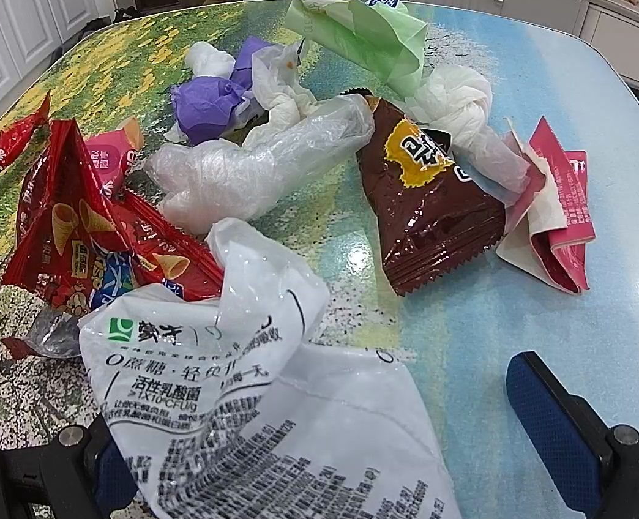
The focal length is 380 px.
Estimate the distance that separates the spot at (225, 249) and the spot at (494, 445). [centimetres] Tell me briefly.
Around 9.4 centimeters, point to point.
Range to the spot at (415, 204) (centimetres)? Tell me briefly.
The spot at (415, 204) sits about 11.9 centimeters away.
From the camera, how far is the spot at (571, 132) (centimetres)? Tell me briefly.
Estimated at 17.5 centimeters.
Quick one: depth of the spot at (494, 445) (centimetres)? Tell me briefly.
It's about 9.5 centimeters away.
Estimate the real-world distance between the spot at (450, 409) and the spot at (571, 132). [centimetres] Tell me briefly.
Looks like 17.7 centimeters.
What is the distance between the camera and the spot at (450, 409) (centimetres)? Tell me briefly.
About 10.3 centimeters from the camera.
How far does the spot at (415, 204) sit from the spot at (513, 364) (centimetres)? Tell me briefly.
I'd say 6.0 centimeters.
